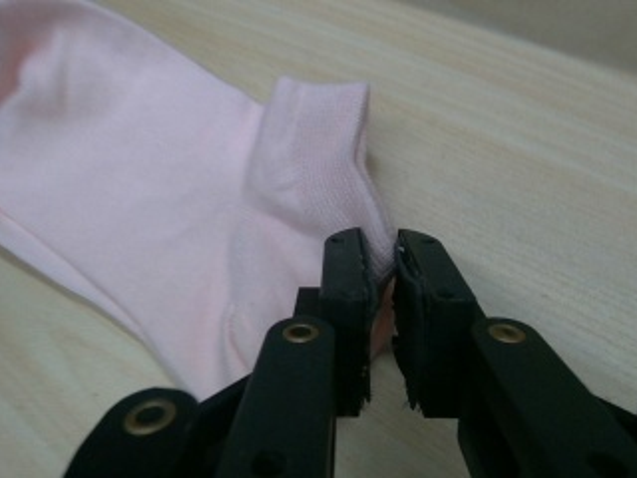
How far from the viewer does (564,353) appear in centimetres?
11.0

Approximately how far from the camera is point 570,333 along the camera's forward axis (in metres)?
0.112

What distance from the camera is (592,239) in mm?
120

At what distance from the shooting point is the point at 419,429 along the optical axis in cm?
11.0

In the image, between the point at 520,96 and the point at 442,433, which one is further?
the point at 520,96

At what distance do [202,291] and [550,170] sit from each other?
110 mm

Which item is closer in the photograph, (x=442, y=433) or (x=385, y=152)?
(x=442, y=433)

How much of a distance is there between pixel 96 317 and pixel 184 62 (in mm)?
98

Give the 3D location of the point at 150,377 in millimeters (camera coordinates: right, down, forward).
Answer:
(-43, 36, 113)

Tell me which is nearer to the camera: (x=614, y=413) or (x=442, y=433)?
(x=614, y=413)

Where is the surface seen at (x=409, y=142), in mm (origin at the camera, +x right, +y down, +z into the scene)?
(31, -32, 144)

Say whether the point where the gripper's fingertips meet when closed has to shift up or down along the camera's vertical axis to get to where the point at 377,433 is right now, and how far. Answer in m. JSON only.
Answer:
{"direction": "down", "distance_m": 0.044}

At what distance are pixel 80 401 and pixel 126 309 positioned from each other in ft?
0.109

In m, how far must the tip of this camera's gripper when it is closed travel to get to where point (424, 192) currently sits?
0.037

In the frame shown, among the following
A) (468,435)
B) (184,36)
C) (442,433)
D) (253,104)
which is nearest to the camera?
(468,435)

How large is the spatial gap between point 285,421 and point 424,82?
133mm

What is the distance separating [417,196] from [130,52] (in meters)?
0.122

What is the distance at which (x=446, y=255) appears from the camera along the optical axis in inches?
3.37

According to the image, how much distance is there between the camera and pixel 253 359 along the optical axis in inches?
3.97

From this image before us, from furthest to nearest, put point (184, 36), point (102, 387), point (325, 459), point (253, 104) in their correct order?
point (184, 36)
point (253, 104)
point (102, 387)
point (325, 459)

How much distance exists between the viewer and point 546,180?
12.9 cm

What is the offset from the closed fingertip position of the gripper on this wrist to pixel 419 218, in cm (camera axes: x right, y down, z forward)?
(1.6, -1.3, 2.1)

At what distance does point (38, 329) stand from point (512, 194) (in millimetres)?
156

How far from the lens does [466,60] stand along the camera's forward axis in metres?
0.152

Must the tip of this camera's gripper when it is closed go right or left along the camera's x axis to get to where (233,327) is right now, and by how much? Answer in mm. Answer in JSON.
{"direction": "left", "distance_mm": 35}

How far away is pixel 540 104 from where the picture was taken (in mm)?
140

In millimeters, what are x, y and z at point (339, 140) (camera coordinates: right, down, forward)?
(6, -25, 111)
